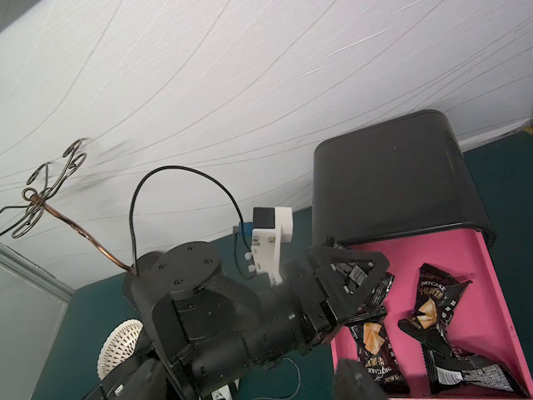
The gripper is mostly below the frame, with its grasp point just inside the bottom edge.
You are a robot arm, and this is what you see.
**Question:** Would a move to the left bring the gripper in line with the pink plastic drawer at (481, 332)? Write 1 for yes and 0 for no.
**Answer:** 0

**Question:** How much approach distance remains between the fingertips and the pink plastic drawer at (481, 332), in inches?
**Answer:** 6.8 in

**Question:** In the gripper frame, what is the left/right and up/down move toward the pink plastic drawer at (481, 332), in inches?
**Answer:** right: 9.7 in; down: 6.5 in

